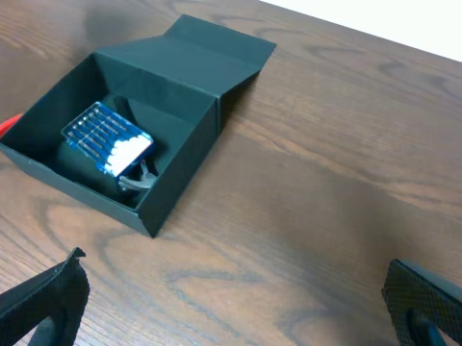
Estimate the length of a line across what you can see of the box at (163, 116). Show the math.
Physical size ≈ 21.6 cm
Opposite edges: (80, 64), (211, 146)
Size in pixels = √((211 − 80)² + (146 − 64)²) = 155 px
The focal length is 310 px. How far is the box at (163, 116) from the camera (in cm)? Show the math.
Depth = focal length × physical size / size in pixels = 310 × 21.6 / 155 = 43.2 cm
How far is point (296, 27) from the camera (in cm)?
61.2
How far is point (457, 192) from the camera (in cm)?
43.3
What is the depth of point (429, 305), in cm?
7.4
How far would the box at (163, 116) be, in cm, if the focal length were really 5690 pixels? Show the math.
Depth = focal length × physical size / size in pixels = 5690 × 21.6 / 155 = 792.9 cm
